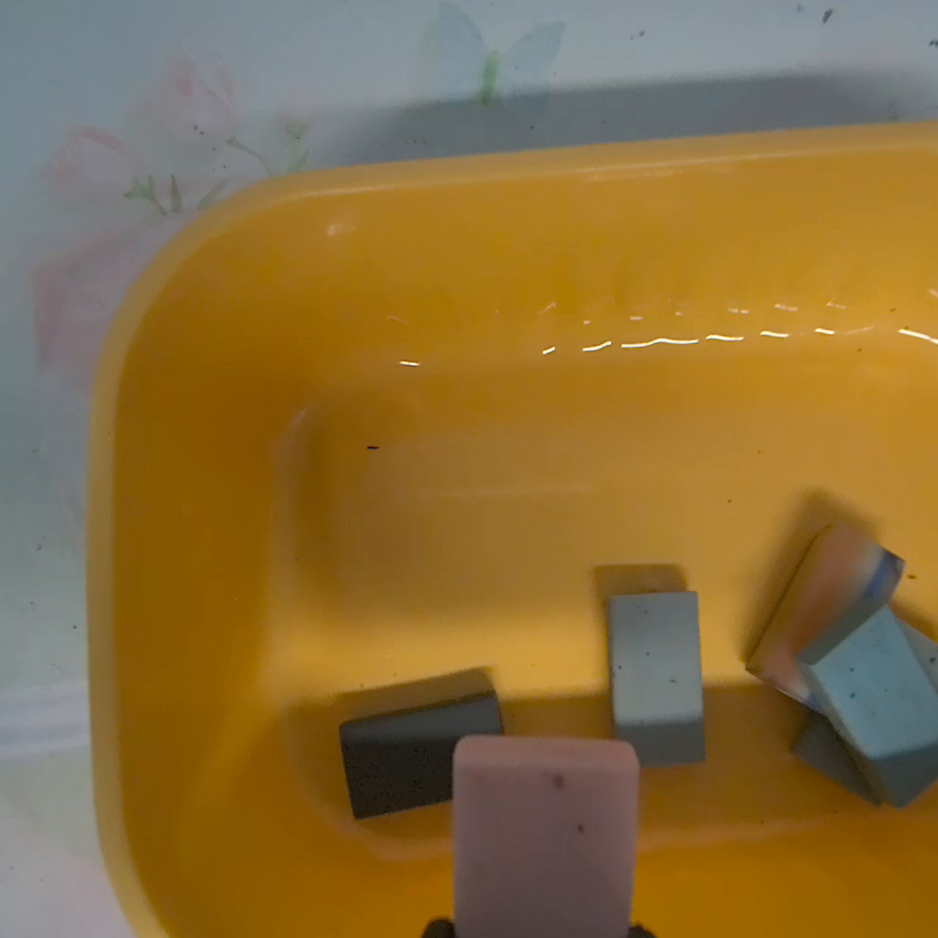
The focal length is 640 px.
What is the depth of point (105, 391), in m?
0.126
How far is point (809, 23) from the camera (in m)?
0.198
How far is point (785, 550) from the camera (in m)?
0.182
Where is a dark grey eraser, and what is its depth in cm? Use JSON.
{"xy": [415, 745], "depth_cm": 17.5}
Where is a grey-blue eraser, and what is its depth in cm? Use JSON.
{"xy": [656, 674], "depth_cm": 17.1}
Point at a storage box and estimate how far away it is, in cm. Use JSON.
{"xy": [718, 253], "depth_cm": 15.4}
